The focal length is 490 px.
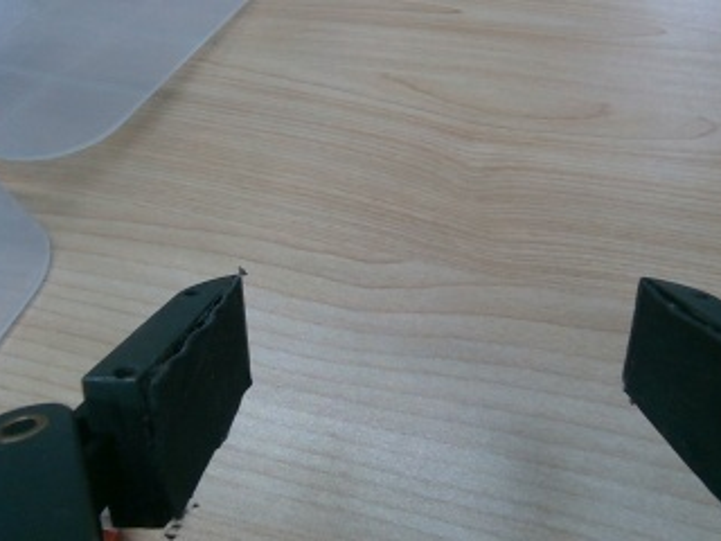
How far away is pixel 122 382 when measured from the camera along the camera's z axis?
6.4 centimetres

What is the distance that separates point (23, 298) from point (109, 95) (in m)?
0.105

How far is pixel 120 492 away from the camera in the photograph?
0.069 m

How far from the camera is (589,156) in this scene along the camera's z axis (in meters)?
0.188

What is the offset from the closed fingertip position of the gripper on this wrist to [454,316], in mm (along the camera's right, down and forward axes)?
(14, 9, 45)

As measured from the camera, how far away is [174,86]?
0.233 meters

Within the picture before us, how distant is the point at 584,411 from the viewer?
0.137m

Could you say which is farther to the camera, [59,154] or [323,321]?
[59,154]

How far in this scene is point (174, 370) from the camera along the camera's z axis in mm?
71

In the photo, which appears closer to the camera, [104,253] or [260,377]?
[260,377]

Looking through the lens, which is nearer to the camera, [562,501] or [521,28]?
[562,501]

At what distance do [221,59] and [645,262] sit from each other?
0.684 ft

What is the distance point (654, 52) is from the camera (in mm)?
219

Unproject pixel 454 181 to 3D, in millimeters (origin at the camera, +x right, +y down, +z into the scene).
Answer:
(36, -34, 188)

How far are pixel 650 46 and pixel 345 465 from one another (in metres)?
0.230

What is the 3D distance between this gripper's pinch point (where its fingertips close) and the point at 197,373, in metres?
0.054

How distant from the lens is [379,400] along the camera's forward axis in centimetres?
14.5

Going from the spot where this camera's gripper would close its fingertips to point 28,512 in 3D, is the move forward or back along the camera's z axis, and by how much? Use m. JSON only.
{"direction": "back", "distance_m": 0.060}

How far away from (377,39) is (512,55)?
6.6 centimetres

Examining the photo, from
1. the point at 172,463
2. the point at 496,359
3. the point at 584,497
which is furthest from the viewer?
the point at 496,359

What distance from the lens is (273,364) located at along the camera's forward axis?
154 millimetres

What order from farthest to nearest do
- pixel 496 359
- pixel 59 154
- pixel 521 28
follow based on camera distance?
pixel 521 28
pixel 59 154
pixel 496 359

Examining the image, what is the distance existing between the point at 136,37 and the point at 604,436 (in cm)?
27.3

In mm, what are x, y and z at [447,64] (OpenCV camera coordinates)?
(41, -97, 226)

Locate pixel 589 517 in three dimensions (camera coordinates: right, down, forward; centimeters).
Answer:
(5.9, 6.4, 12.3)

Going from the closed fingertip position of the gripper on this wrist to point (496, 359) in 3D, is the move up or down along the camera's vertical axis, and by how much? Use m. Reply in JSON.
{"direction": "down", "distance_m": 0.021}

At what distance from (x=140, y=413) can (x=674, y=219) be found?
18.0cm
